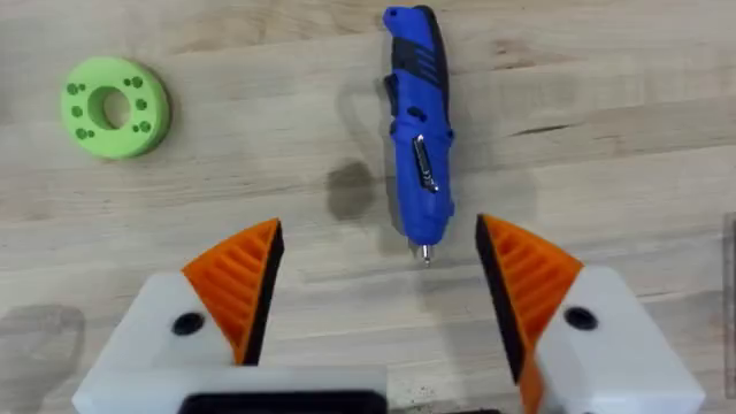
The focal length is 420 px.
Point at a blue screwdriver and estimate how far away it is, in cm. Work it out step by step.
Location: (418, 84)
Edges: (392, 137), (452, 132)
Size in the image = √((452 − 392)² + (137 − 132)²) = 60 px
True size ≈ 5.2 cm
Depth = focal length × true size ÷ size in the image = 420 × 5.2 ÷ 60 = 36.4 cm
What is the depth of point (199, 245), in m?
0.407
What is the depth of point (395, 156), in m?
0.393
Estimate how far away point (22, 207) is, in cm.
40.1
